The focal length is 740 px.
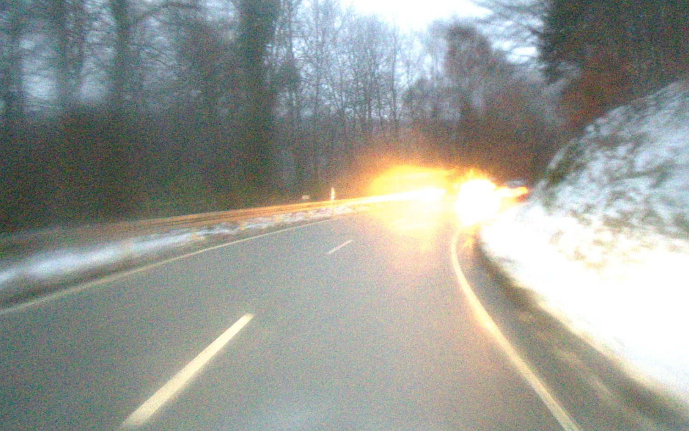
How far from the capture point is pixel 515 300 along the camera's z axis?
10498 millimetres

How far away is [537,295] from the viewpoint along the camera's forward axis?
31.8 ft

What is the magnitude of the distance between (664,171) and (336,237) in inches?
439

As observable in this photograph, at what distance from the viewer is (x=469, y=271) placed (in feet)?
45.1

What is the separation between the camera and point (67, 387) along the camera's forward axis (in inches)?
228

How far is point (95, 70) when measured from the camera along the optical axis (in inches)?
1042

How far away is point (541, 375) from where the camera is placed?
621 cm

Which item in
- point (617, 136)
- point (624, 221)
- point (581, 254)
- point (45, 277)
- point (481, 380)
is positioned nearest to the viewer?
point (481, 380)

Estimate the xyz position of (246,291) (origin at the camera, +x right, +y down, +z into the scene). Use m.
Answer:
(-1.40, 1.04, 10.81)

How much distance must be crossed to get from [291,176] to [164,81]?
17084 mm

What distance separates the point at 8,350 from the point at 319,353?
2803 millimetres

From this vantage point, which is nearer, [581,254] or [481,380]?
[481,380]

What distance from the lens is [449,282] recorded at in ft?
39.6

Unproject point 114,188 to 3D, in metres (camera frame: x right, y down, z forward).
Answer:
(-7.30, -0.82, 24.02)

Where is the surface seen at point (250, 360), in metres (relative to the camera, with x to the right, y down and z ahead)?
(-0.84, 1.23, 6.72)

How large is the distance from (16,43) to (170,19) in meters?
6.05

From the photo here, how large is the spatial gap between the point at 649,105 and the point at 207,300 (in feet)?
39.6

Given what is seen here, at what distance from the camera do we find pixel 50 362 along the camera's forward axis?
649 centimetres

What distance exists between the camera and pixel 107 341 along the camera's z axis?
748cm

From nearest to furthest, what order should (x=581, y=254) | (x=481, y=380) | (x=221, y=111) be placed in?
1. (x=481, y=380)
2. (x=581, y=254)
3. (x=221, y=111)

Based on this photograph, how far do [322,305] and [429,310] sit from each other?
146 cm

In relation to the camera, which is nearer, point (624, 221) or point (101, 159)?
point (624, 221)

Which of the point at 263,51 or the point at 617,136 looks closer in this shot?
the point at 617,136
